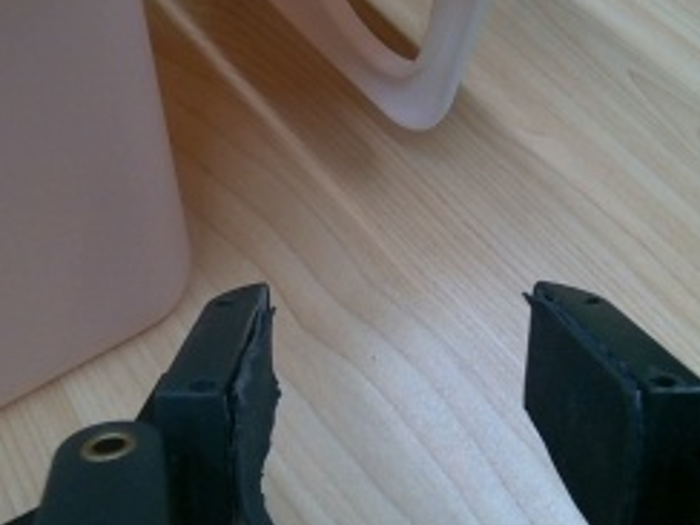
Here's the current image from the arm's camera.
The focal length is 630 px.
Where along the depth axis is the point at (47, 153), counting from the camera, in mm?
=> About 118 millimeters
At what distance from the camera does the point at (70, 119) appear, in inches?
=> About 4.6 inches
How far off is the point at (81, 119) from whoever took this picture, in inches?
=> About 4.7 inches
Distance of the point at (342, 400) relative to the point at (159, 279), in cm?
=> About 6.3 centimeters
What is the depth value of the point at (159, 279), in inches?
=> About 6.9 inches
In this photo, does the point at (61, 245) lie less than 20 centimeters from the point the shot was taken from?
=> Yes
